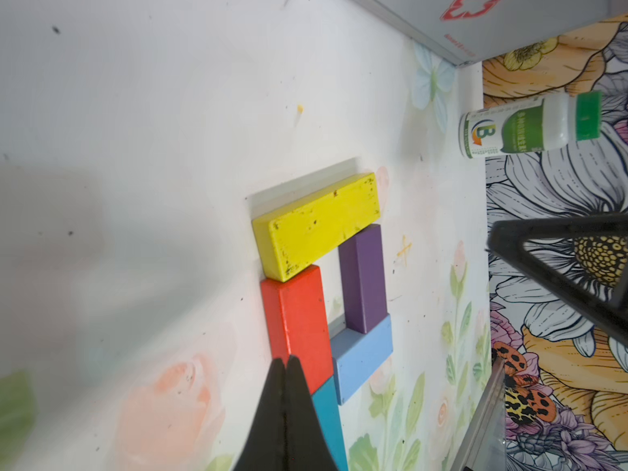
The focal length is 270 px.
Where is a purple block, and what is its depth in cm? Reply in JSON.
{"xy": [362, 269], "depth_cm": 16.7}
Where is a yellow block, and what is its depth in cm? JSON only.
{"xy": [303, 230], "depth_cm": 13.3}
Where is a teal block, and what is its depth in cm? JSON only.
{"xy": [325, 397], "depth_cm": 14.7}
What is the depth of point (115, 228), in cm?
9.5
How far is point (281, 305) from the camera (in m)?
0.124
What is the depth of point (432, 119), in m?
0.264
